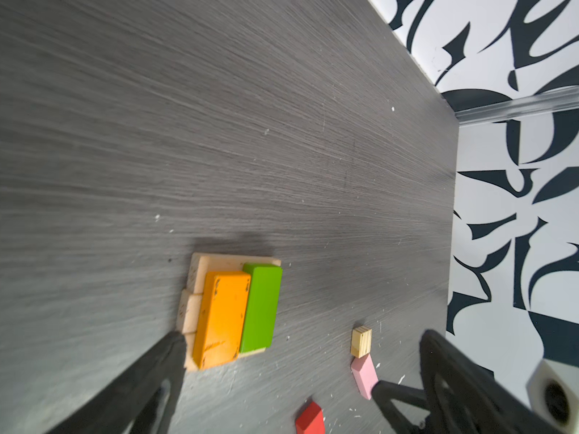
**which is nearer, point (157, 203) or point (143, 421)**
point (143, 421)

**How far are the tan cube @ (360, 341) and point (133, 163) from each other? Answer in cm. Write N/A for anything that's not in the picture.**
approx. 31.7 centimeters

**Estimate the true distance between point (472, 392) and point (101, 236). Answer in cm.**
approx. 18.5 centimeters

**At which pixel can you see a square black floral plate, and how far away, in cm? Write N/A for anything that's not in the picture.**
N/A

